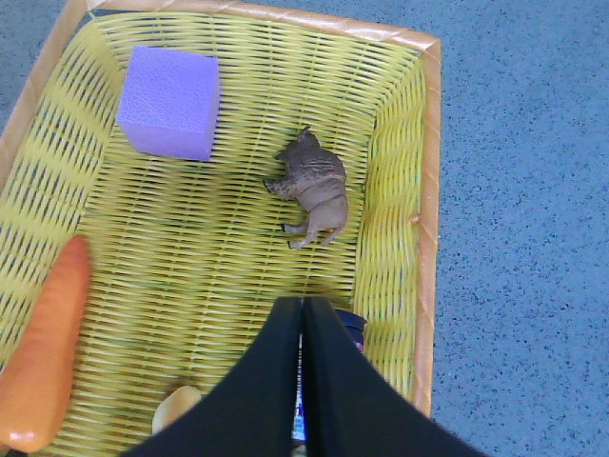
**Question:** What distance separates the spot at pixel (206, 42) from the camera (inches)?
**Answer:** About 14.7 inches

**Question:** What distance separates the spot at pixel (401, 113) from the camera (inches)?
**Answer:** About 14.5 inches

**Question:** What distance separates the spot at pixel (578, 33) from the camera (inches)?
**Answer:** About 17.7 inches

